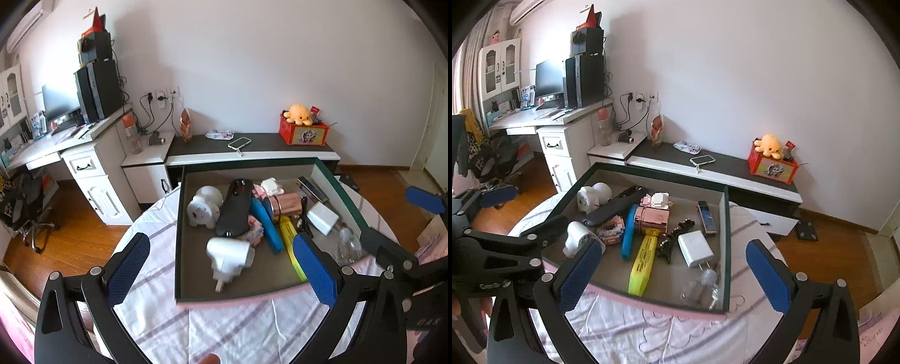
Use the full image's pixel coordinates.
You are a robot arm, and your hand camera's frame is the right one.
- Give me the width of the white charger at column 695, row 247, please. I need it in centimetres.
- I'd say 4.2 centimetres.
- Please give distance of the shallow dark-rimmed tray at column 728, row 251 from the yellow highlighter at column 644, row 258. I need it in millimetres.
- Approximately 118 millimetres.
